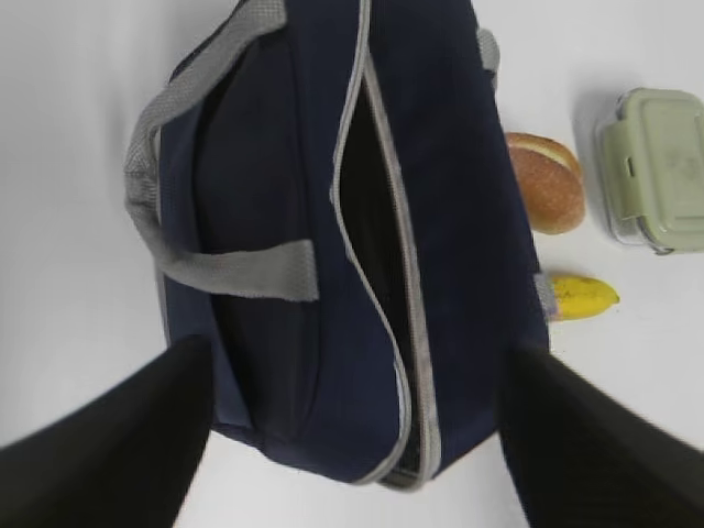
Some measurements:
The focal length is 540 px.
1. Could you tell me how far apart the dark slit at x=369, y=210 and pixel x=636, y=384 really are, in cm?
~40.4 cm.
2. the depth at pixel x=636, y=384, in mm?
~468 mm.
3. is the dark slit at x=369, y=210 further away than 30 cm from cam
No.
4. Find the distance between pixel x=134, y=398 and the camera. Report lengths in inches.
~3.4 in.
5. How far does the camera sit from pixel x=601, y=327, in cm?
~46.7 cm.
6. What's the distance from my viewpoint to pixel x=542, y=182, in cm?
~41.5 cm.
